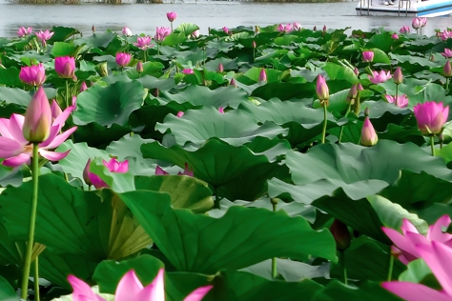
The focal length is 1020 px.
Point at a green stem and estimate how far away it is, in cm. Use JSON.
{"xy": [30, 225], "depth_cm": 186.9}
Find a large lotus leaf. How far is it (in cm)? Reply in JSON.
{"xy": [225, 234], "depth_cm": 184.2}
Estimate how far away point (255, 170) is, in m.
2.147
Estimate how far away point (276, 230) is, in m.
1.831
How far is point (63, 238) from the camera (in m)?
1.931
